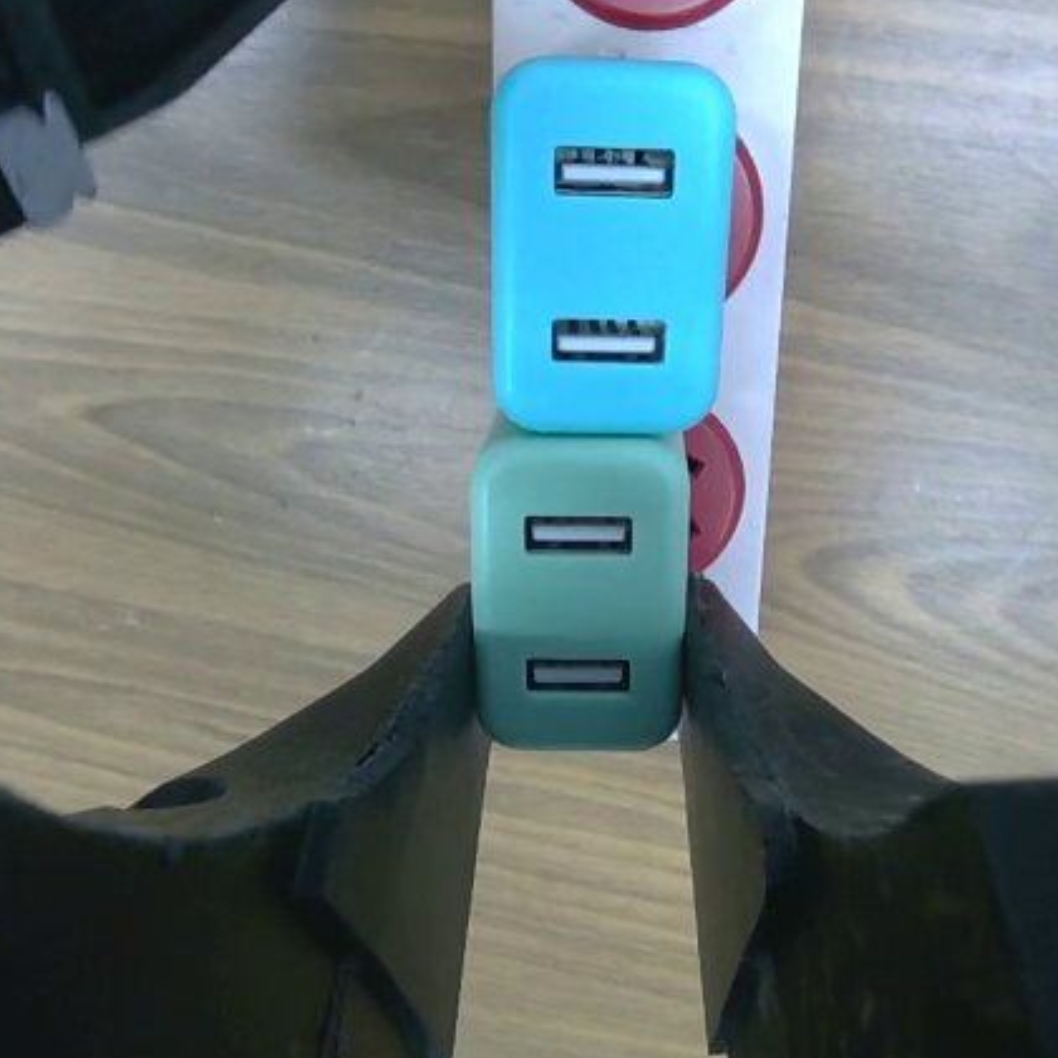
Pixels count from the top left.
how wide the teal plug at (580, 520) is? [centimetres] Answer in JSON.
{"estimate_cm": 2.7}
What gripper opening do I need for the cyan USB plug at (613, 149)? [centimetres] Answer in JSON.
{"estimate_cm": 2.8}
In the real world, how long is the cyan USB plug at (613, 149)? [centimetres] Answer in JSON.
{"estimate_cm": 4.4}
